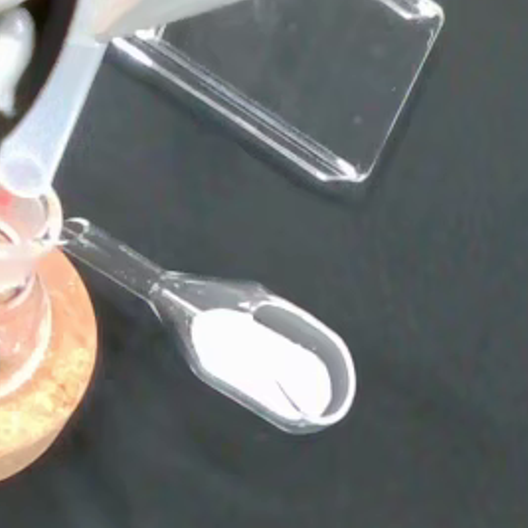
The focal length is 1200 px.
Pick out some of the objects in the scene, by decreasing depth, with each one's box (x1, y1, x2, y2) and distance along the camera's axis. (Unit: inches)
- white powder: [192, 308, 332, 419]; 15.1 in
- clear weighing scoop: [63, 220, 356, 435]; 15.1 in

